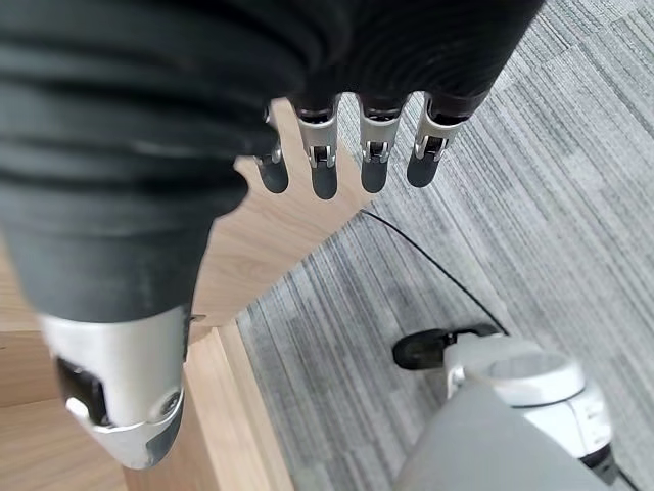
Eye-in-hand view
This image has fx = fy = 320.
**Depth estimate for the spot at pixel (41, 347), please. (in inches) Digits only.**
15.8

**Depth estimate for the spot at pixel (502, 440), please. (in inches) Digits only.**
6.4

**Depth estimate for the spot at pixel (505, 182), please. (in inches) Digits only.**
22.4

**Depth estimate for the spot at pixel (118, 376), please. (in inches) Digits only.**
2.6

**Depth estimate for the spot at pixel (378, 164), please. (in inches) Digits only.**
6.6

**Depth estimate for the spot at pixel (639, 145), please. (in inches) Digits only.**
20.0

